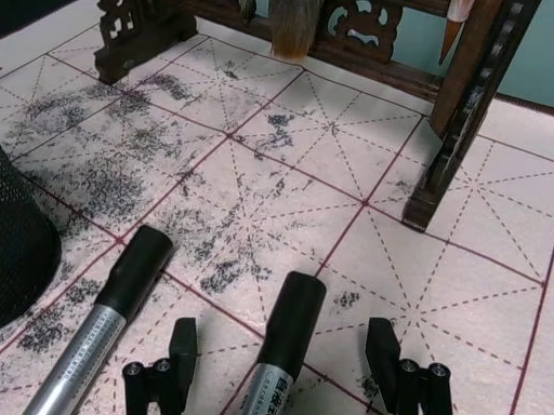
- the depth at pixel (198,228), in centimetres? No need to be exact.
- About 24 cm.
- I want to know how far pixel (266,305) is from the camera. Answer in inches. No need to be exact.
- About 8 in.
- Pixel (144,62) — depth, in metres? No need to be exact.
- About 0.35 m.
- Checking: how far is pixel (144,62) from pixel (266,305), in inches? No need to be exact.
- About 9 in.
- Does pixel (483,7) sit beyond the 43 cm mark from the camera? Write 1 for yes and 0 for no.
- 0
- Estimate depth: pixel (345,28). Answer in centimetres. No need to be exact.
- About 24 cm.
